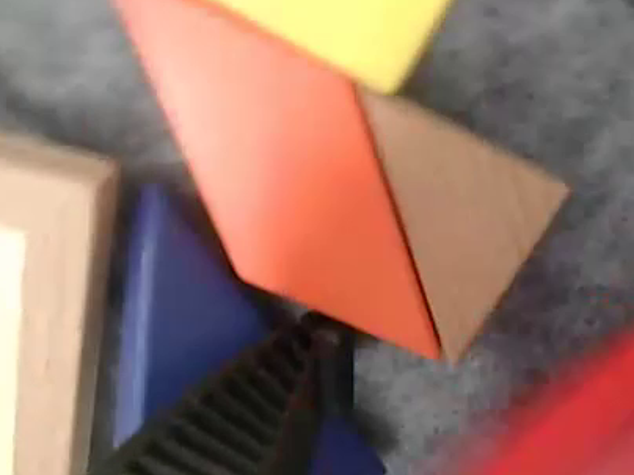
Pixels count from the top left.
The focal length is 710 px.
Q1. Q: distance between the orange parallelogram at [283, 201] and the tan triangle at [462, 224]?
A. 57 millimeters
B. 27 millimeters
C. 121 millimeters
A1. B. 27 millimeters

Q2. Q: distance between the red triangle at [611, 403] and the dark blue triangle at [181, 320]?
A. 262 millimeters
B. 166 millimeters
C. 67 millimeters
D. 105 millimeters
A2. C. 67 millimeters

Q3. Q: distance between point [559, 242] and point [427, 367]?
A. 32 millimeters
B. 17 millimeters
A3. A. 32 millimeters

Q4. Q: distance between point [36, 30] and point [333, 61]?
A. 103 millimeters
B. 30 millimeters
C. 45 millimeters
D. 68 millimeters
A4. C. 45 millimeters

